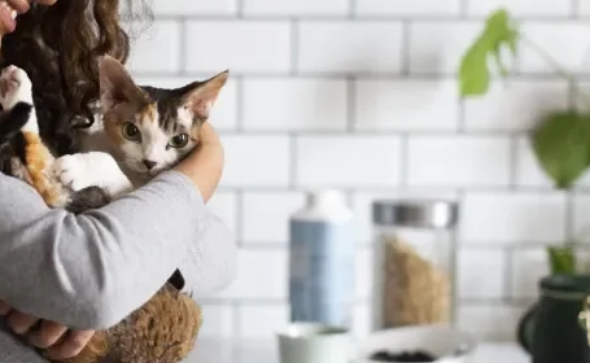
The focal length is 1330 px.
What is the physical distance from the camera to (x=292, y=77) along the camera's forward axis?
7.60ft

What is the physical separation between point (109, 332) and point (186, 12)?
112 cm

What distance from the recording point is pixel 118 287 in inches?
44.4

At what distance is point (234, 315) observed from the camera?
2.35 metres

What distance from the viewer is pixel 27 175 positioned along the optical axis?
47.9 inches

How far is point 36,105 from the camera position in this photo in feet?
5.02

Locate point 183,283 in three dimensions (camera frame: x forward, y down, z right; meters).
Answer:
(1.43, 0.11, -0.12)

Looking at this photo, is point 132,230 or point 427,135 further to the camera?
point 427,135

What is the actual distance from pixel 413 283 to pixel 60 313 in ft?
3.49

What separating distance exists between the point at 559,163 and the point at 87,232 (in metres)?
1.32

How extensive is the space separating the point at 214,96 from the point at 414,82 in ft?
2.79

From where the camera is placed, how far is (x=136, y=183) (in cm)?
149

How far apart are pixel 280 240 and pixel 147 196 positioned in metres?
1.13

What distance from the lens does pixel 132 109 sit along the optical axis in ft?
4.90

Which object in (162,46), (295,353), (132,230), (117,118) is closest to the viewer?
(132,230)

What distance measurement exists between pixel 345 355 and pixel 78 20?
25.6 inches

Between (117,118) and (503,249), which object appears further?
(503,249)

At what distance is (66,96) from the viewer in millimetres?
1552

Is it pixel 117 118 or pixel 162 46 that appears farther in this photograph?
pixel 162 46

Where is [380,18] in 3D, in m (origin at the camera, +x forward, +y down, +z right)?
(2.32, -0.28, 0.15)

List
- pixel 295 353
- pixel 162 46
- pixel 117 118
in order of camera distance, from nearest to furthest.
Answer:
pixel 117 118, pixel 295 353, pixel 162 46

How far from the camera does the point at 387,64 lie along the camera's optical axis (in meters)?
2.33

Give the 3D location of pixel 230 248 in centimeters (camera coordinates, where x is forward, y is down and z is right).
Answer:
(154, 8, -8)
